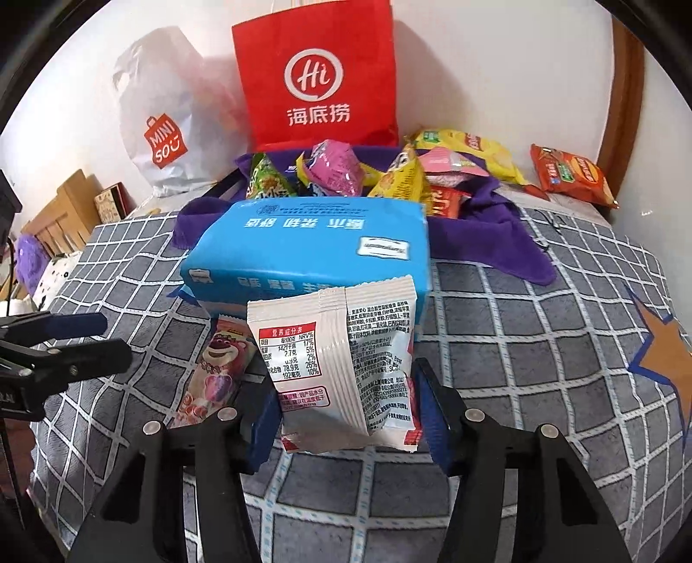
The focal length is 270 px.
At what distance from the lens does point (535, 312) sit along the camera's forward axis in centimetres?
17.1

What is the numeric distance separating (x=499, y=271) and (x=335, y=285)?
6.06 inches

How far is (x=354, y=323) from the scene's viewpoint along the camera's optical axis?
0.317ft

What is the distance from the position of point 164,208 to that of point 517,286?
51.0cm

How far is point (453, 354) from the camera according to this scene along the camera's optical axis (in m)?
0.158

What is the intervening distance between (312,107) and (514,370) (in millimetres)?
398

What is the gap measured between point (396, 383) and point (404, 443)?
0.030m

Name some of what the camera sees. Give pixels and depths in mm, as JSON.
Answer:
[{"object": "white snack packet", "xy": [342, 368], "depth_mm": 93}, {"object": "blue tissue pack", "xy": [312, 247], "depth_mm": 144}, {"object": "purple cloth", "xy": [489, 243], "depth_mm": 194}, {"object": "pink bear-printed packet", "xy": [216, 373], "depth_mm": 133}, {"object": "red paper bag", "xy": [320, 74], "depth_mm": 273}]

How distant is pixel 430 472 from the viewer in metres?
0.108

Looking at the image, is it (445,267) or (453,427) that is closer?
(453,427)

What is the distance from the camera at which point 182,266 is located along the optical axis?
0.489 ft

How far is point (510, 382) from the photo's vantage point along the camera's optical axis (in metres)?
0.138

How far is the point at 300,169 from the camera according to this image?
0.839ft

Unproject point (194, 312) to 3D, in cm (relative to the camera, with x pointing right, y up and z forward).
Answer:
(-13.1, -1.4, 19.5)

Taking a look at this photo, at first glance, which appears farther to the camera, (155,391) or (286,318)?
(155,391)

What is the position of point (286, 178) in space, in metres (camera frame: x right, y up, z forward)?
(-0.073, 0.131, 0.275)

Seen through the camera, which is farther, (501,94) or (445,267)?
(501,94)

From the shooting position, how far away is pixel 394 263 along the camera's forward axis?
13.3 centimetres
